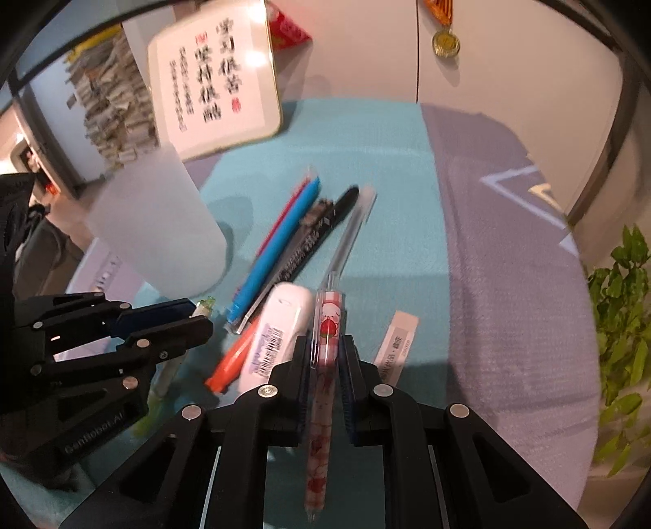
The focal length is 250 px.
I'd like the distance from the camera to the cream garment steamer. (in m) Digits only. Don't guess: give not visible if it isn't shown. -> not visible
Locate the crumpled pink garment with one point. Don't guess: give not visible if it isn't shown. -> not visible
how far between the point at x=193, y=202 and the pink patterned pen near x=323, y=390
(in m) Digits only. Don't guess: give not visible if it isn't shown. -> 0.13
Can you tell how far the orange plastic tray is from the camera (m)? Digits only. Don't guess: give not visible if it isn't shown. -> not visible
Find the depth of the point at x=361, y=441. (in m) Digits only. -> 0.07
